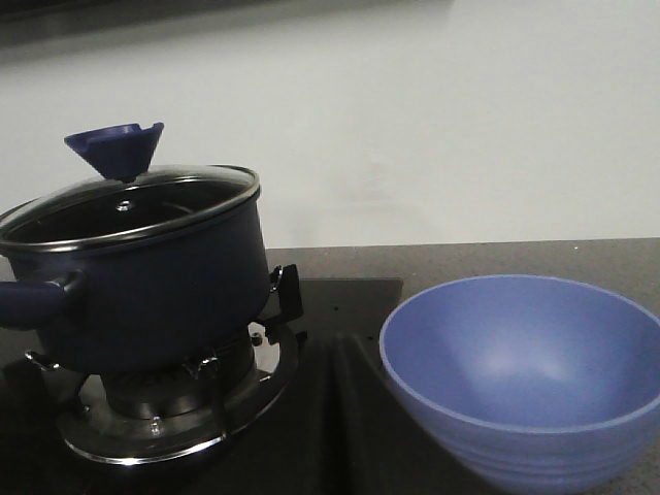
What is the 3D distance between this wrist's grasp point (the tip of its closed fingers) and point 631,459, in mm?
183

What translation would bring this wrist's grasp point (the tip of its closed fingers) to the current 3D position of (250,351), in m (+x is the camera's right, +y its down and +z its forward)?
(-0.066, 0.057, 0.274)

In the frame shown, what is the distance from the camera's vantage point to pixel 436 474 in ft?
0.211

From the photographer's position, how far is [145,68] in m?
0.597

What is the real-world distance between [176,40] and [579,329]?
1.664ft

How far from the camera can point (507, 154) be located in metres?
0.551

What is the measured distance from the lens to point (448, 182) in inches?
22.55

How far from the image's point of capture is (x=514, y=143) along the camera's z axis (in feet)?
1.791

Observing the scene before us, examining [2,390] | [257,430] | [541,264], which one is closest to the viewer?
[257,430]

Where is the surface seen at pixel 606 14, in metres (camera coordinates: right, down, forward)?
(0.263, -0.214, 0.490)

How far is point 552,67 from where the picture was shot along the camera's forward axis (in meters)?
0.514

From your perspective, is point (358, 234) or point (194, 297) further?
point (358, 234)

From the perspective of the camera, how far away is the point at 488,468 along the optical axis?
0.231 meters

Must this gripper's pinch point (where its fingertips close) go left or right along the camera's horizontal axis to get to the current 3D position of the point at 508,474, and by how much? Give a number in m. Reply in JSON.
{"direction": "right", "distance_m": 0.077}

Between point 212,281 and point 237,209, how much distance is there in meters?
0.047

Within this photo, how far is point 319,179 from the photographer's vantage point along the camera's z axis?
0.603 m

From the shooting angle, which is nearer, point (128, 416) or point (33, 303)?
point (33, 303)

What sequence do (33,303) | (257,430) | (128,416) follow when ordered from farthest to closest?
1. (128,416)
2. (33,303)
3. (257,430)

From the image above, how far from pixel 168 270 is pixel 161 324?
33mm

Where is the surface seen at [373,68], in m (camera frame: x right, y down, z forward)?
(0.043, -0.182, 0.548)

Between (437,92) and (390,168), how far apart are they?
9.7cm

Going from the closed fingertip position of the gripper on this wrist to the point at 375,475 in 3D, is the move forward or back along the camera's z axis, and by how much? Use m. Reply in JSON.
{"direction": "back", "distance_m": 0.053}

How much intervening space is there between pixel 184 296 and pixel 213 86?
1.186ft

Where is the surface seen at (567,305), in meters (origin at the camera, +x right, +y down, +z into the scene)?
(0.150, 0.044, 0.326)

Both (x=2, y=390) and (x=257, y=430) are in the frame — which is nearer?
(x=257, y=430)

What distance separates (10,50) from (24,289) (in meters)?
0.513

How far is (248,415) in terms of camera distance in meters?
0.338
